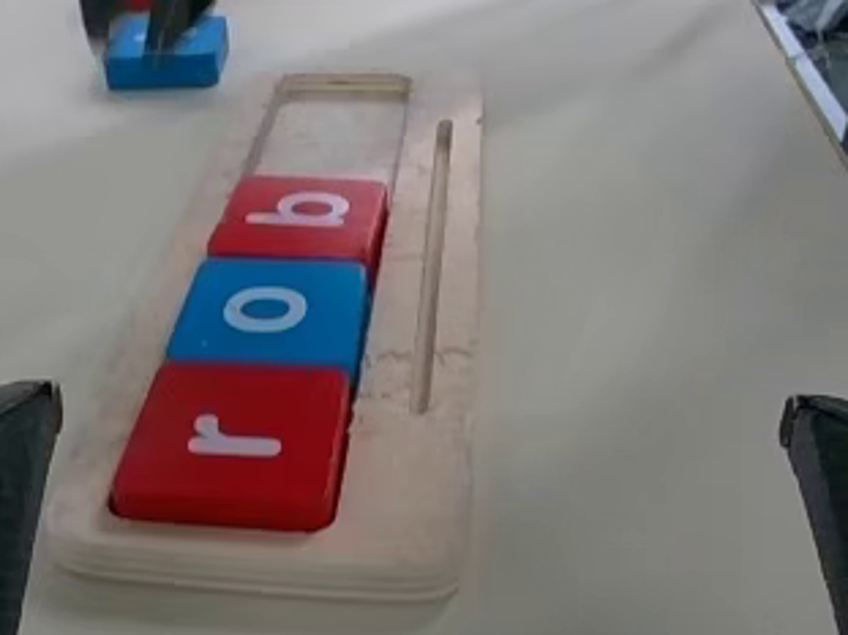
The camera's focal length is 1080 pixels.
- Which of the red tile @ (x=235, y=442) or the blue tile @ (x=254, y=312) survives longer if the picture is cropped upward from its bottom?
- the blue tile
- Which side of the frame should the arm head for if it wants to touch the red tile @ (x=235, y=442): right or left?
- left
